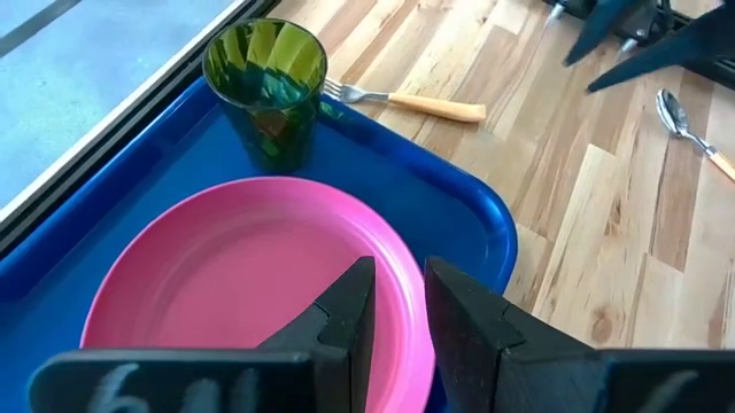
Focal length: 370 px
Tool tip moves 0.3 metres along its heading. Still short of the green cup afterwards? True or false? False
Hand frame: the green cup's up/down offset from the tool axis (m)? Up 0.051 metres
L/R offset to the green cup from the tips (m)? Left 0.104 metres
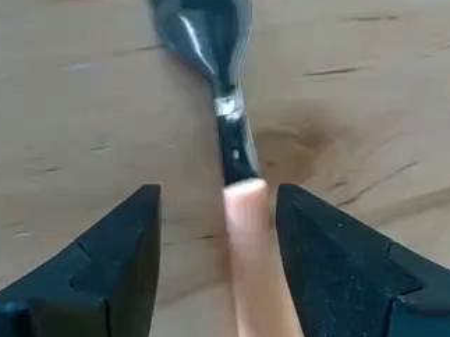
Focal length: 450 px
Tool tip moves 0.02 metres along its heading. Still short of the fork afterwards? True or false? False
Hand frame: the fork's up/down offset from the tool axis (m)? Up 0.046 metres
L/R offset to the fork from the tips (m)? Left 0.005 metres
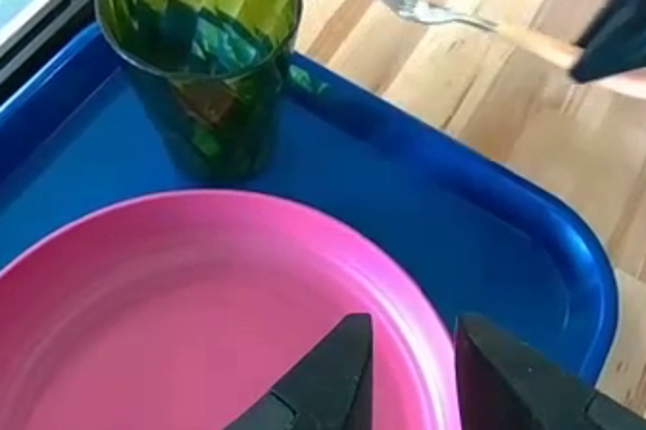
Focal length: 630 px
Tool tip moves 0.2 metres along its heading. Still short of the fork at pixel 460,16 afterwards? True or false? True
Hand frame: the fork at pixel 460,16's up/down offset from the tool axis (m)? Up 0.051 metres
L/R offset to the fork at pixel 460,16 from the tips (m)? Right 0.058 metres
